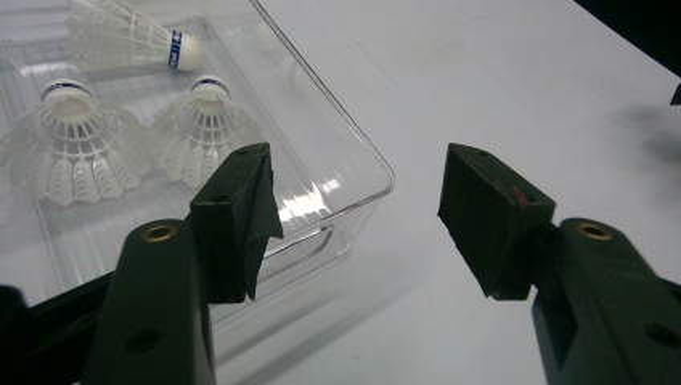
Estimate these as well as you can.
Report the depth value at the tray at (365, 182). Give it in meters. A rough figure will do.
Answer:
0.26 m.
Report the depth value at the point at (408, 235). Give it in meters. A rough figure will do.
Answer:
0.24 m.
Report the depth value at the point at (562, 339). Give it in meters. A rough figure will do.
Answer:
0.07 m.
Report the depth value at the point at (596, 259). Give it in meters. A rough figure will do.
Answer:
0.07 m.
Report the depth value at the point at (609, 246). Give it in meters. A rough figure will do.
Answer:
0.07 m.
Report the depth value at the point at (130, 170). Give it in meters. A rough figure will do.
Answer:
0.21 m.
